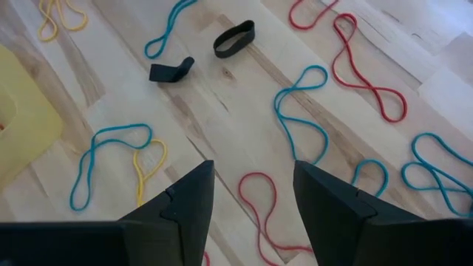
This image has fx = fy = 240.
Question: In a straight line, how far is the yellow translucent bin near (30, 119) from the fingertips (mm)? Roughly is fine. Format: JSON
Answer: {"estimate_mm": 272}

